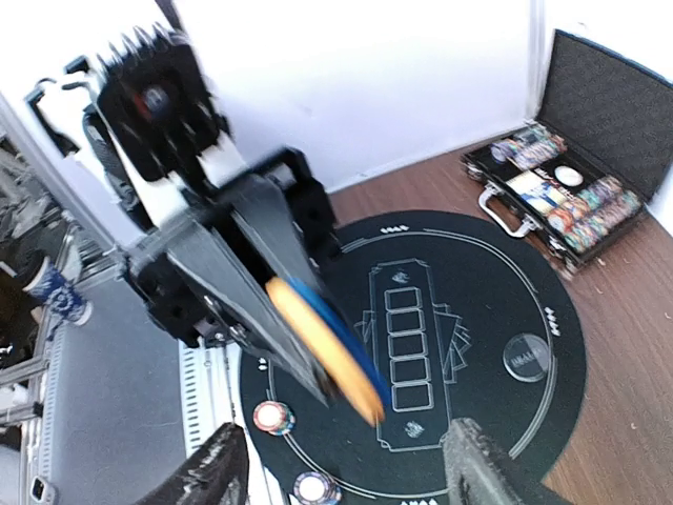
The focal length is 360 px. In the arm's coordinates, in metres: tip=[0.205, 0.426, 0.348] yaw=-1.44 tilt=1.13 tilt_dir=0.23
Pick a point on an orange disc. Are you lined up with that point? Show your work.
Orange disc: pixel (317, 336)
Where the gripper would land if it went straight down: (409, 486)
Gap right in the image ≈ -0.005 m
Gap up in the image ≈ 0.027 m
Image right, in the arm's axes = (cos(yaw), sin(yaw)) = (cos(-1.44), sin(-1.44)) = (0.130, -0.991)
Image up, in the arm's axes = (-sin(yaw), cos(yaw)) = (0.991, 0.130)
Move = gap right * image right + gap up * image up = -0.005 * (0.130, -0.991) + 0.027 * (0.991, 0.130) = (0.026, 0.008) m
Goal = tip + move = (0.205, 0.426) + (0.026, 0.008) = (0.231, 0.434) m
Distance to move = sqrt(0.026^2 + 0.008^2) = 0.027 m
Lined up (within 0.02 m)? 0.027 >= 0.02, so no
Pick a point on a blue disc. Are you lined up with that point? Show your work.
Blue disc: pixel (349, 342)
Where the gripper would land if it went straight down: (409, 486)
Gap right in the image ≈ 0.004 m
Gap up in the image ≈ 0.027 m
Image right, in the arm's axes = (cos(yaw), sin(yaw)) = (cos(-1.44), sin(-1.44)) = (0.130, -0.991)
Image up, in the arm's axes = (-sin(yaw), cos(yaw)) = (0.991, 0.130)
Move = gap right * image right + gap up * image up = 0.004 * (0.130, -0.991) + 0.027 * (0.991, 0.130) = (0.027, 0.000) m
Goal = tip + move = (0.205, 0.426) + (0.027, 0.000) = (0.232, 0.426) m
Distance to move = sqrt(0.027^2 + 0.000^2) = 0.027 m
Lined up (within 0.02 m)? 0.027 >= 0.02, so no
